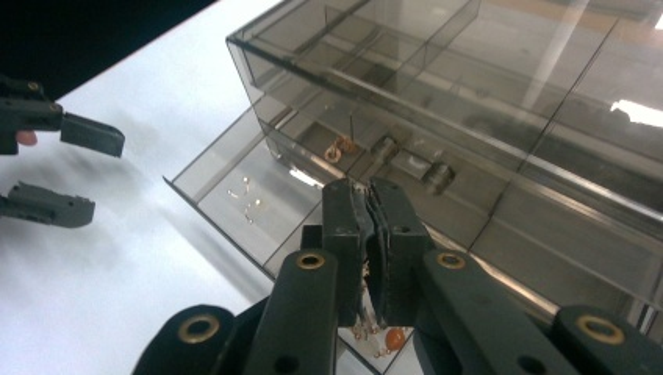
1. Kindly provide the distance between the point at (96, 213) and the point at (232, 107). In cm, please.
They're about 13.8 centimeters apart.
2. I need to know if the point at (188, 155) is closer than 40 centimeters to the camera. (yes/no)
Yes
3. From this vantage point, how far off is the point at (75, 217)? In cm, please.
Looks like 20.7 centimeters.
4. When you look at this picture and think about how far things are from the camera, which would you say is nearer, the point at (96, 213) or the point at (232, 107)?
The nearer one is the point at (96, 213).
